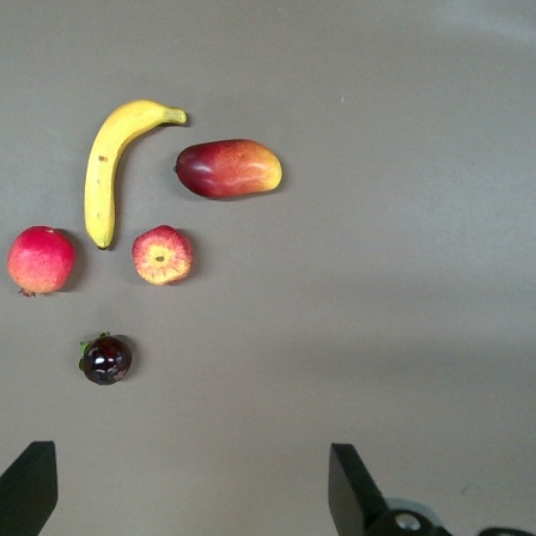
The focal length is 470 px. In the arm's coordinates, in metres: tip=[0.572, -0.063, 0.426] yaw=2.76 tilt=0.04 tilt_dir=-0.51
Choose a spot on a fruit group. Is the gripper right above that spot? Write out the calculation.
Fruit group: at (226, 168)
Spot straight below the gripper: (226, 312)
Gap right in the image ≈ 0.006 m
Gap up in the image ≈ 0.172 m
Image right, in the arm's axes = (cos(yaw), sin(yaw)) = (cos(2.76), sin(2.76)) = (-0.928, 0.372)
Image up, in the arm's axes = (-sin(yaw), cos(yaw)) = (-0.372, -0.928)
Move = gap right · image right + gap up · image up = 0.006 · (-0.928, 0.372) + 0.172 · (-0.372, -0.928) = (-0.070, -0.157) m
Goal = tip + move = (0.572, -0.063) + (-0.070, -0.157) = (0.502, -0.220) m
Distance to move = √((-0.070)² + (-0.157)²) = 0.172 m
Lined up (within 0.02 m)? 0.172 ≥ 0.02, so no
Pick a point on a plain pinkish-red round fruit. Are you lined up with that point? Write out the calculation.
Plain pinkish-red round fruit: at (41, 257)
Spot straight below the gripper: (226, 312)
Gap right in the image ≈ -0.208 m
Gap up in the image ≈ 0.076 m
Image right, in the arm's axes = (cos(yaw), sin(yaw)) = (cos(2.76), sin(2.76)) = (-0.928, 0.372)
Image up, in the arm's axes = (-sin(yaw), cos(yaw)) = (-0.372, -0.928)
Move = gap right · image right + gap up · image up = -0.208 · (-0.928, 0.372) + 0.076 · (-0.372, -0.928) = (0.165, -0.148) m
Goal = tip + move = (0.572, -0.063) + (0.165, -0.148) = (0.737, -0.211) m
Distance to move = √(0.165² + (-0.148)²) = 0.222 m
Lined up (within 0.02 m)? 0.222 ≥ 0.02, so no
